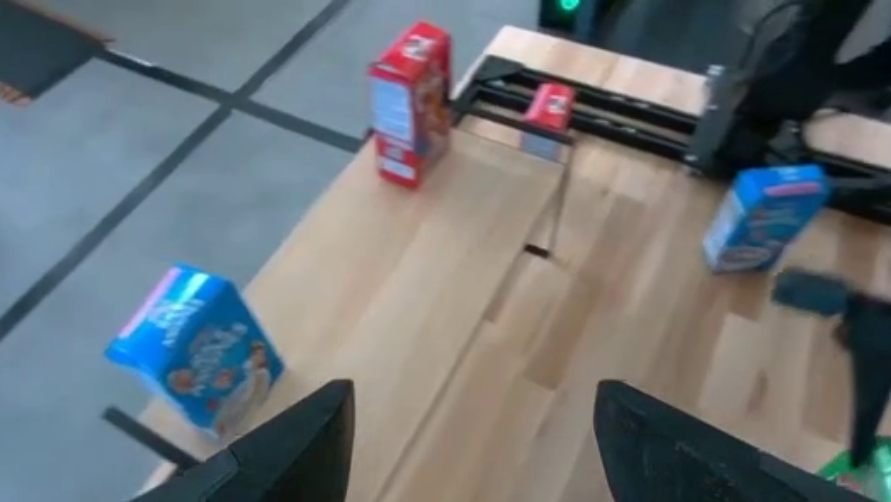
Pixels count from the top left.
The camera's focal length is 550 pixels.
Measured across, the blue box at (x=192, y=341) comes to 3in.
